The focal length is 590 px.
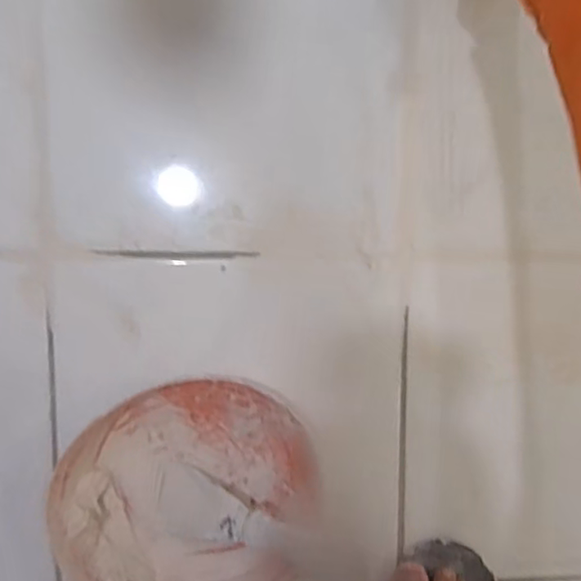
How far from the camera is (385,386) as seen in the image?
51.8 centimetres

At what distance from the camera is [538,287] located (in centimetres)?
51.9

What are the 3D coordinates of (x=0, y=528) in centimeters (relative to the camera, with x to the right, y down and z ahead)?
(-24.9, 20.5, 50.9)

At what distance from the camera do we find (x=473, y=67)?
50.8 cm

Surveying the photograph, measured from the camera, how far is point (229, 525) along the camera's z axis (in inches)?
18.94

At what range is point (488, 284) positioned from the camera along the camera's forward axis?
521mm

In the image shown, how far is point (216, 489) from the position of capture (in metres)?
0.484

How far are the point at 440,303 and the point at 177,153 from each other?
0.258m

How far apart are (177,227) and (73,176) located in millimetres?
90

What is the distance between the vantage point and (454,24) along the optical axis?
506mm

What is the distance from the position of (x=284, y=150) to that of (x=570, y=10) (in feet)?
0.787

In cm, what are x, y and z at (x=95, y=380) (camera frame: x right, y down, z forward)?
(-16.5, 7.6, 50.5)

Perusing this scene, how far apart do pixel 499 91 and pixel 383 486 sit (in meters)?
0.358

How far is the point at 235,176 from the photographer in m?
0.505

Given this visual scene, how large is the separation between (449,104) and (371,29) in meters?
0.090

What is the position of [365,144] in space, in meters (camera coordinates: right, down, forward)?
(0.063, -0.122, 0.505)

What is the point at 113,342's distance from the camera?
50.4 centimetres

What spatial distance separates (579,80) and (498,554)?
41.1 centimetres
